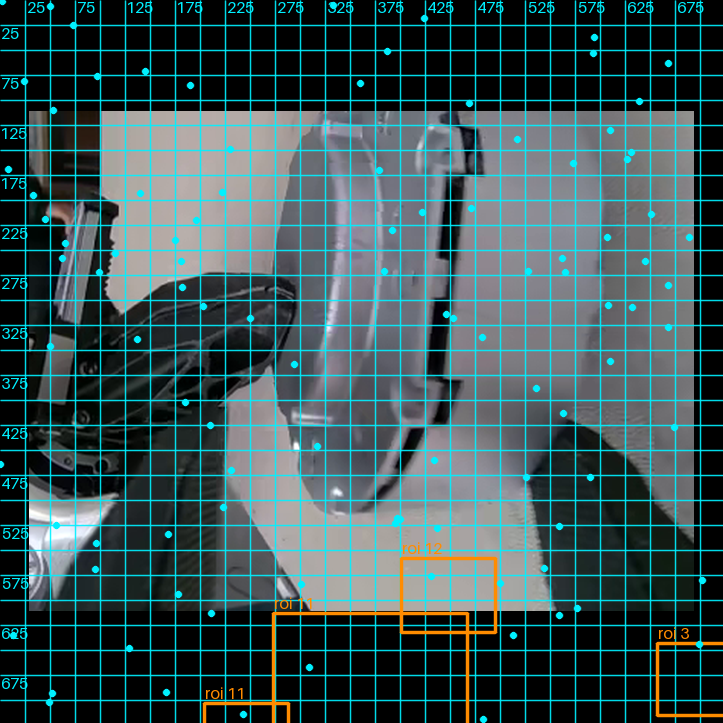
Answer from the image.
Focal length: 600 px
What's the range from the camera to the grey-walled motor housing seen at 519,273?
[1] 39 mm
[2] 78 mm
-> [2] 78 mm
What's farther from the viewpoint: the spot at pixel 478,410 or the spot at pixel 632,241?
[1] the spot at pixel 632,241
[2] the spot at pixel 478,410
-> [1] the spot at pixel 632,241
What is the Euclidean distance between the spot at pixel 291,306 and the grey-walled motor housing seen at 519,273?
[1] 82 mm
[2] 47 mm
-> [2] 47 mm
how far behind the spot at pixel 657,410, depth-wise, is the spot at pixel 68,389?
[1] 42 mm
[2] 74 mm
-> [1] 42 mm
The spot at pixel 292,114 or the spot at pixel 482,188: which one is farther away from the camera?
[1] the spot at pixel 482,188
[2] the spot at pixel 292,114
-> [2] the spot at pixel 292,114
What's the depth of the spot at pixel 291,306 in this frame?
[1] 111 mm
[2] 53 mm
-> [1] 111 mm
